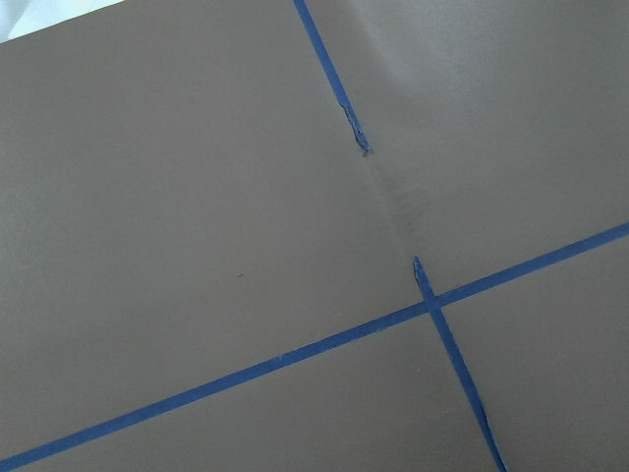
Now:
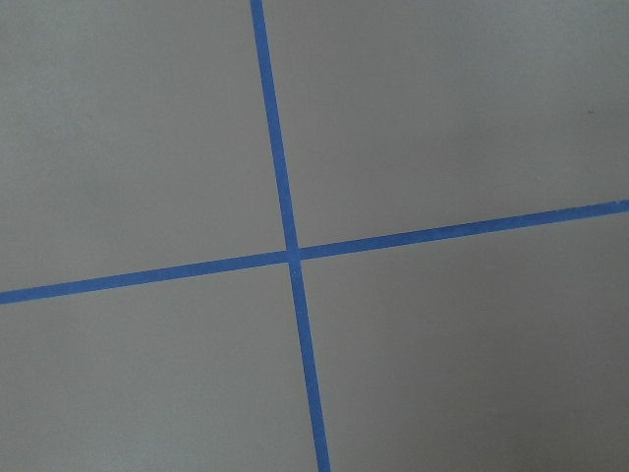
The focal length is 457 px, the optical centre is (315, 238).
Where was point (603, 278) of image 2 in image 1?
[280, 439]
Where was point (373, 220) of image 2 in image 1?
[44, 426]
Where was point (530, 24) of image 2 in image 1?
[174, 207]
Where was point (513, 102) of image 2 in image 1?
[167, 281]
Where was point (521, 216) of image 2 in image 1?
[188, 391]
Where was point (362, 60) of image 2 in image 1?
[25, 271]
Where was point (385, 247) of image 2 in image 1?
[59, 452]
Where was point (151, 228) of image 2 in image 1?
out of view
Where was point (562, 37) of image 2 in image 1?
[205, 213]
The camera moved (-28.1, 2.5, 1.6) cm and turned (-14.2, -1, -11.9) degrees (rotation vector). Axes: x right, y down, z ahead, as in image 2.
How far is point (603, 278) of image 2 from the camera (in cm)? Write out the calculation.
Same point in image 1: (280, 439)
Lens distortion: small
Corrected for the turn = (280, 439) rotated by (14.2, 1, 11.9) degrees = (264, 306)
Shift in x = 264 − 603 = -339 px
Pixels from centre = 264 − 315 = -51 px
Depth = (focal length × move right − pixels from centre × move ahead) / shift = (457 × (-28.1) − (-51) × 1.6) / (-339) = (-12841.7 − (-81.6)) / (-339) = -12760.1 / (-339) = 37.6 cm
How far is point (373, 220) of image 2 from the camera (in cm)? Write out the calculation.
Same point in image 1: (44, 426)
Lens distortion: small
Corrected for the turn = (44, 426) rotated by (14.2, 1, 11.9) degrees = (49, 249)
Shift in x = 49 − 373 = -324 px
Pixels from centre = 49 − 315 = -266 px
Depth = (focal length × move right − pixels from centre × move ahead) / shift = (457 × (-28.1) − (-266) × 1.6) / (-324) = (-12841.7 − (-425.6)) / (-324) = -12416.1 / (-324) = 38.3 cm
